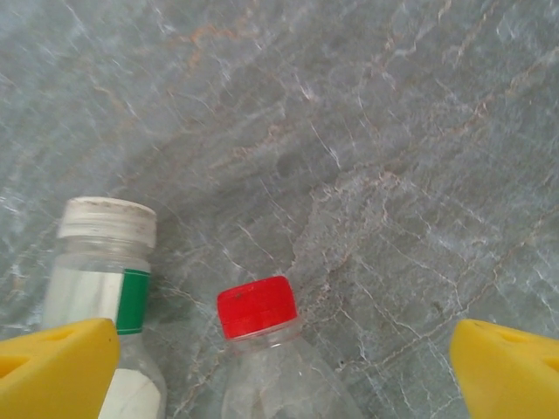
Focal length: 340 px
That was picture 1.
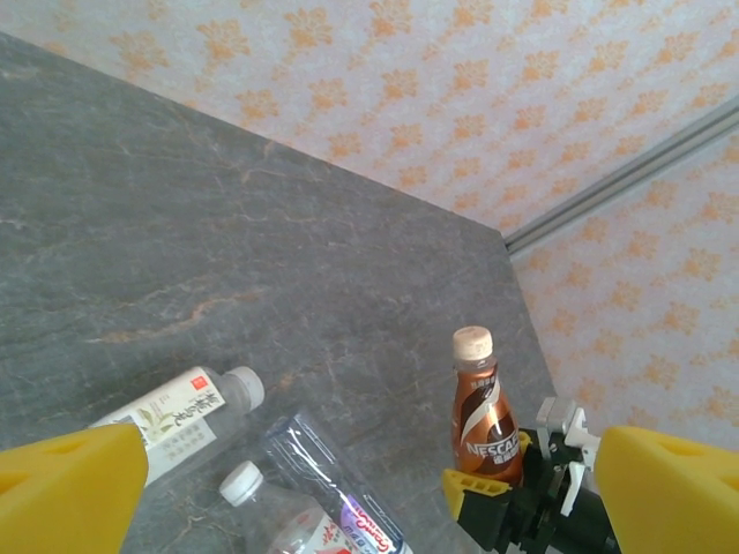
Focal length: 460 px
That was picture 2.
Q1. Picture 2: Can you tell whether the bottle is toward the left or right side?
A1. right

